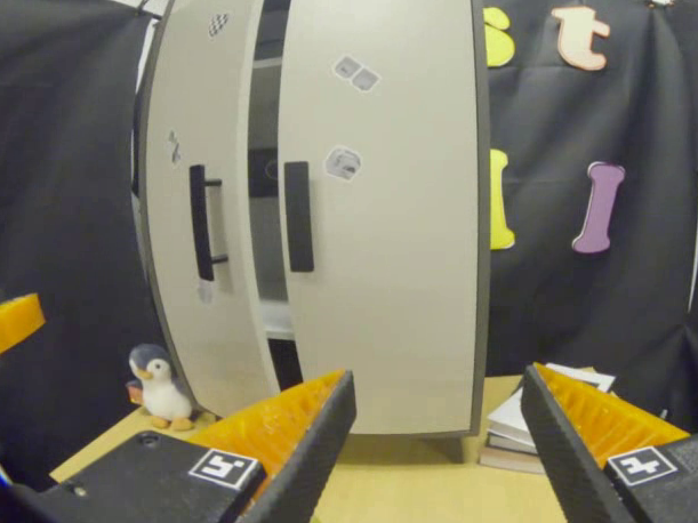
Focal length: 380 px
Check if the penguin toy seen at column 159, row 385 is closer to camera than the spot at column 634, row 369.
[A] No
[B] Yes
B
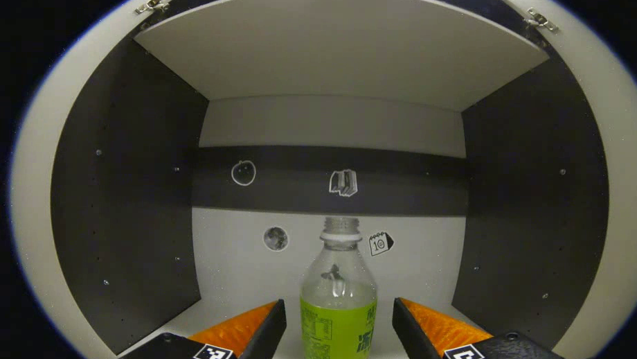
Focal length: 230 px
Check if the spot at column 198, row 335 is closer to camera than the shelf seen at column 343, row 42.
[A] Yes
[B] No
A
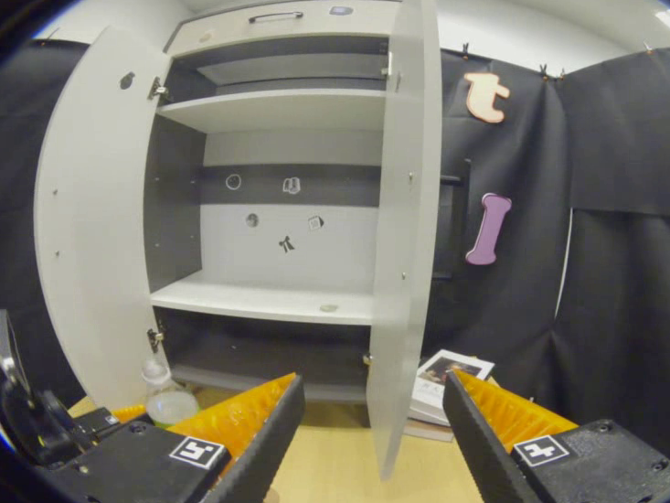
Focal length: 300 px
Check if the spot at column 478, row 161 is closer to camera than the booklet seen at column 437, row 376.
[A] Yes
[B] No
B
